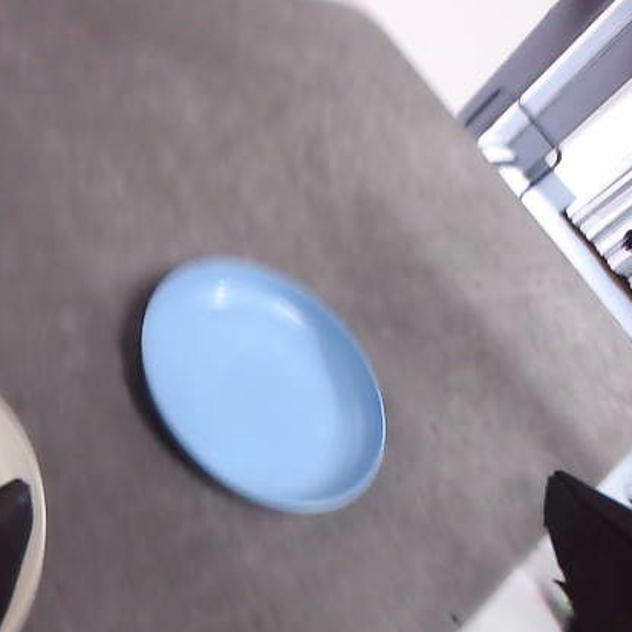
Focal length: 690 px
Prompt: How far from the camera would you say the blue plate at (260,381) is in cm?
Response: 50.9

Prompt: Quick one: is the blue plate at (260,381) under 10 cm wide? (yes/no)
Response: No.

